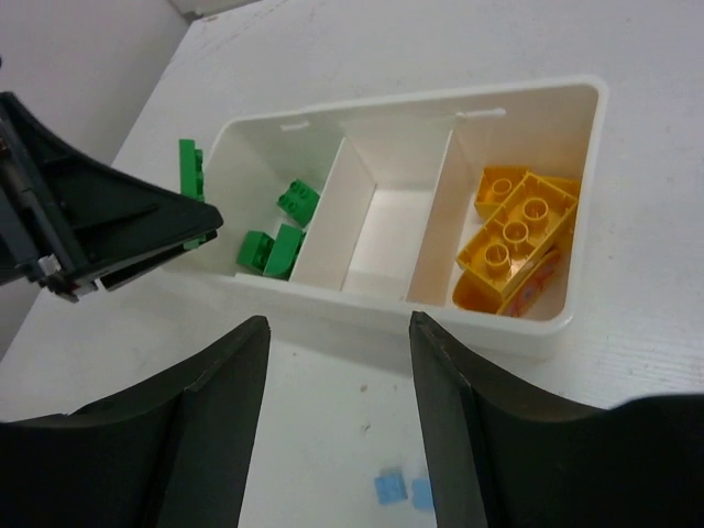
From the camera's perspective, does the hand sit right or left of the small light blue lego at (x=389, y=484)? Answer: Left.
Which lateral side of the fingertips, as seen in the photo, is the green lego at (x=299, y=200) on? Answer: Left.
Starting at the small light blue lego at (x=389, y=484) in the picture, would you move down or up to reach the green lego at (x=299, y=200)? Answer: Up.
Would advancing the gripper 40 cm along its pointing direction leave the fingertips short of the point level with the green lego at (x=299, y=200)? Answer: No.
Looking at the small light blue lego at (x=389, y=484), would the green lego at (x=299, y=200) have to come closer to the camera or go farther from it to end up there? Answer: Closer.
